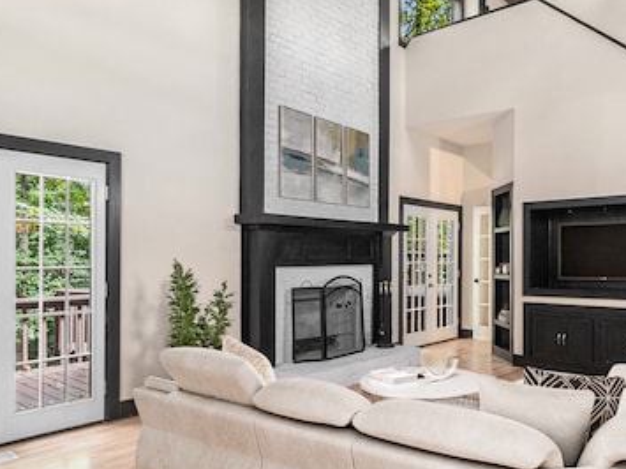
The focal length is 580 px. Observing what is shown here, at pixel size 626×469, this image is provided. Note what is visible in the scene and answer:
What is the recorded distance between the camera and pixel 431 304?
811 cm

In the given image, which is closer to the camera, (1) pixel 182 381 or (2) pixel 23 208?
(1) pixel 182 381

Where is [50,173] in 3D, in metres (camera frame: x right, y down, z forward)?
(-1.84, -0.42, 4.44)

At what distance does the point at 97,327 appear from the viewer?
4.67m

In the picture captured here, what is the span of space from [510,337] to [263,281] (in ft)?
10.3

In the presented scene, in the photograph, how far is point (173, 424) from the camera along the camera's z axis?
2818mm

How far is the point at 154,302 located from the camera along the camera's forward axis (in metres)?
5.00

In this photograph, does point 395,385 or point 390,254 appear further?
point 390,254

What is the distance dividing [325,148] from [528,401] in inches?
186

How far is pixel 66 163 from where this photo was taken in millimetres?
4531

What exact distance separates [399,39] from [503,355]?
4267 mm

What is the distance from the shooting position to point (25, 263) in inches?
169

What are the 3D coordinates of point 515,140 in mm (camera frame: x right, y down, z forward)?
(2310, -1068, 6472)

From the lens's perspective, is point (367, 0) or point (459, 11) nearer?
point (367, 0)

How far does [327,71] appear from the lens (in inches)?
257

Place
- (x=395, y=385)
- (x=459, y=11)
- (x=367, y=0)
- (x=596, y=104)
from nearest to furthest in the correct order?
(x=395, y=385), (x=596, y=104), (x=367, y=0), (x=459, y=11)

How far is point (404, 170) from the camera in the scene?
300 inches

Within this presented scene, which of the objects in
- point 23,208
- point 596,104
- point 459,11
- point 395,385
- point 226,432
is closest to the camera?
point 226,432

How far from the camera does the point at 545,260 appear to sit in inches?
253

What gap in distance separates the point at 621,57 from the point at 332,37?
10.00ft

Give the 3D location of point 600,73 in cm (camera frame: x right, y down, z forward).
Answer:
(297, -166, 582)

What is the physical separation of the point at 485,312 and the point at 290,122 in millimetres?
4448

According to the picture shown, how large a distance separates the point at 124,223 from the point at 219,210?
945 mm
